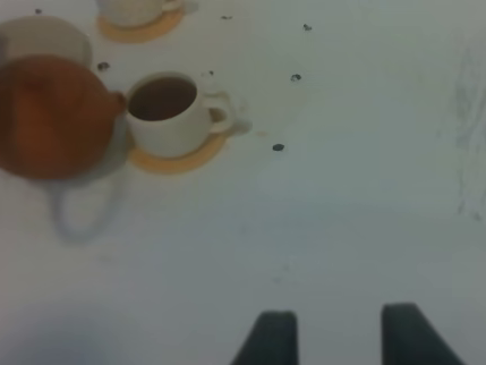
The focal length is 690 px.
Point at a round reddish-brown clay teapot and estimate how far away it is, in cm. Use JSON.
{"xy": [41, 121], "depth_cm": 40.3}
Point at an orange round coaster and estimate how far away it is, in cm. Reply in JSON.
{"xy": [160, 27], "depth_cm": 57.8}
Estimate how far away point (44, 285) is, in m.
0.421
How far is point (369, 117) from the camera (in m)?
0.492
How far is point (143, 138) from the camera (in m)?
0.459
